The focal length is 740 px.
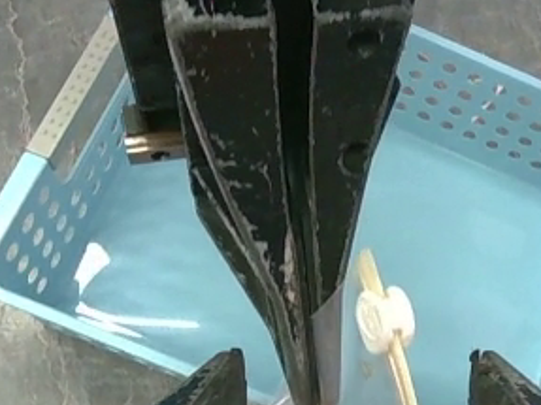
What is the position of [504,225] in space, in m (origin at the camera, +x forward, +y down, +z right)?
(0.437, 0.013, 0.143)

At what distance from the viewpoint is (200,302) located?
0.404 metres

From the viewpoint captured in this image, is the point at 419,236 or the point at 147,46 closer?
the point at 147,46

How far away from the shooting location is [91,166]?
0.388 metres

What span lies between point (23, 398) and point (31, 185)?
0.116 meters

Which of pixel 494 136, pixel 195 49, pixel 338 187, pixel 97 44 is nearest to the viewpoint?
pixel 195 49

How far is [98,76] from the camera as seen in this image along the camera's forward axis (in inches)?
14.32

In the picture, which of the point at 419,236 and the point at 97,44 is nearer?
the point at 97,44

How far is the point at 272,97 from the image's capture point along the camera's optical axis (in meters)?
0.164

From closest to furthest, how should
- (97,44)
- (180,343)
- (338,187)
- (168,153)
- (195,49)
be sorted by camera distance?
(195,49)
(338,187)
(168,153)
(97,44)
(180,343)

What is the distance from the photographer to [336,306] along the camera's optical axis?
196 millimetres

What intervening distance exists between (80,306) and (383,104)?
27.1cm

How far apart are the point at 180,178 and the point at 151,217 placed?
2.9 centimetres

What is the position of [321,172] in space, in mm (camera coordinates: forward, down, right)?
(179, -7, 13)

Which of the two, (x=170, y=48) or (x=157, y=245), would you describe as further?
(x=157, y=245)

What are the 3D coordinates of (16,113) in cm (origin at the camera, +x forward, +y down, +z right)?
(44.2, -4.9, -14.2)

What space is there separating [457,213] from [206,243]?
0.150m

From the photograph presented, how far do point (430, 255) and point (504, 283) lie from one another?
1.87 inches

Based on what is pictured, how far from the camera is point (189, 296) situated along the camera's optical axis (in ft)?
1.328

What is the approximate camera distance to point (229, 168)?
0.174 metres

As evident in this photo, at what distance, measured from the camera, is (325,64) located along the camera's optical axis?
0.160 metres

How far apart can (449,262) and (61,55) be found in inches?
10.18

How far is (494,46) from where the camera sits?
49.0 cm
